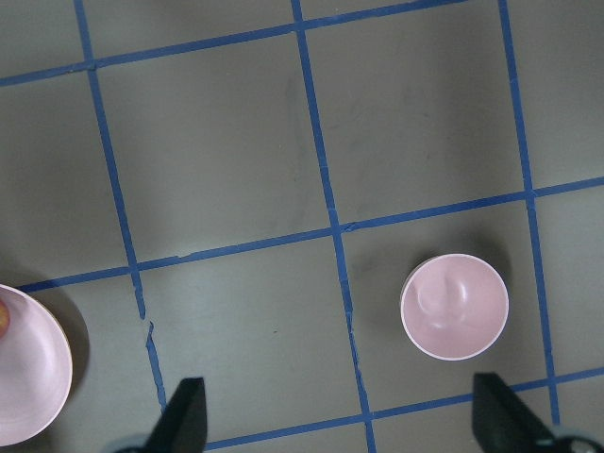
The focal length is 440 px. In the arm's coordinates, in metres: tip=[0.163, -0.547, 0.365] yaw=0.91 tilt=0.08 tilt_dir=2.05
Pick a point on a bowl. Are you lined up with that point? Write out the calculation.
Bowl: at (454, 296)
Spot straight below the gripper: (307, 265)
Gap right in the image: about 0.179 m
Gap up in the image: about -0.042 m
Image right, in the arm's axes = (cos(yaw), sin(yaw)) = (cos(0.91), sin(0.91)) = (0.614, 0.790)
Image up, in the arm's axes = (-sin(yaw), cos(yaw)) = (-0.790, 0.614)
Move = gap right * image right + gap up * image up = 0.179 * (0.614, 0.790) + (-0.042) * (-0.790, 0.614) = (0.143, 0.116) m
New position = tip + move = (0.163, -0.547) + (0.143, 0.116) = (0.306, -0.431) m
Length of the move = sqrt(0.143^2 + 0.116^2) = 0.184 m
Lined up (within 0.02 m)? 0.184 >= 0.02, so no
